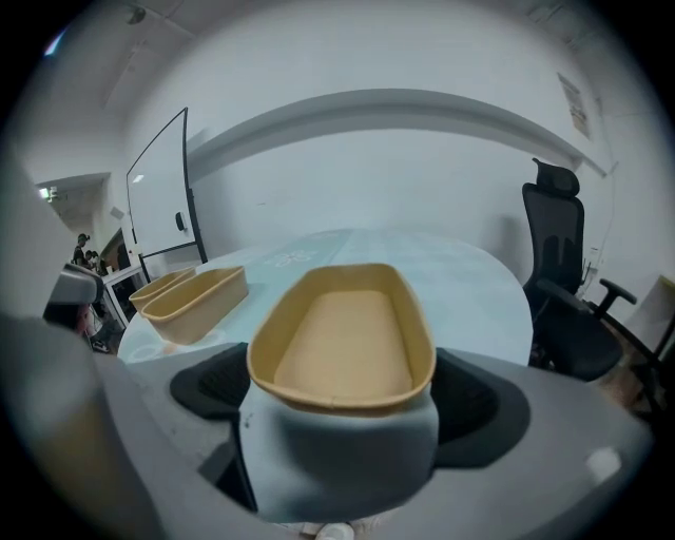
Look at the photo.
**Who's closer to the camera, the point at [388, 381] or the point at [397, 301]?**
point at [388, 381]

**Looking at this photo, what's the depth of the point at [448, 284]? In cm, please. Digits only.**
22.5

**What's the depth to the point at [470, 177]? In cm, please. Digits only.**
71.3

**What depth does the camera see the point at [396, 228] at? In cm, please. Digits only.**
91.1

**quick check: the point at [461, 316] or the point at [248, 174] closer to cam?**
point at [461, 316]

